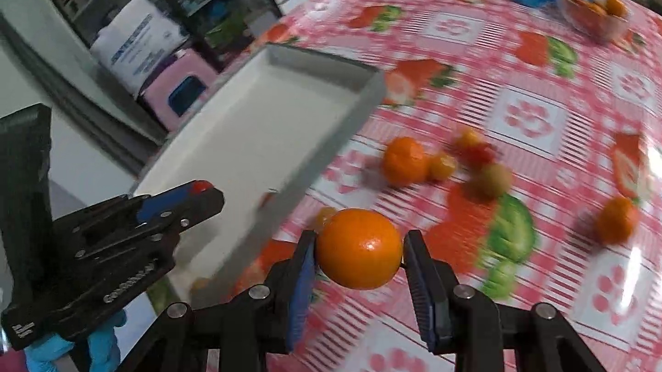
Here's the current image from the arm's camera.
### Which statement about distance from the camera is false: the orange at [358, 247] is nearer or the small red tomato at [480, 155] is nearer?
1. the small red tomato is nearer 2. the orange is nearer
1

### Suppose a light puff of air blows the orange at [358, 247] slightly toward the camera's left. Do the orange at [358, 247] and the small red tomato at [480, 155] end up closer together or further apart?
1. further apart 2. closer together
1

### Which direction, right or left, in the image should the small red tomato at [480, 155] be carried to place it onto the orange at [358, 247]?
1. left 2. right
1

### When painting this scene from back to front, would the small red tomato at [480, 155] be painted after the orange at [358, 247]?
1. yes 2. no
2

